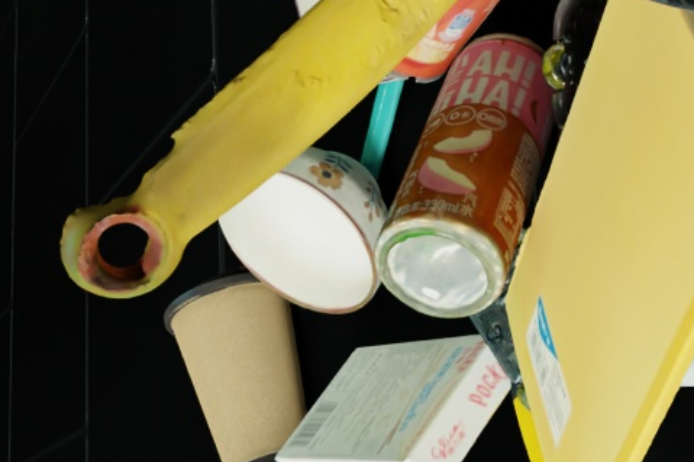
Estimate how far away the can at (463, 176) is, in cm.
60.8
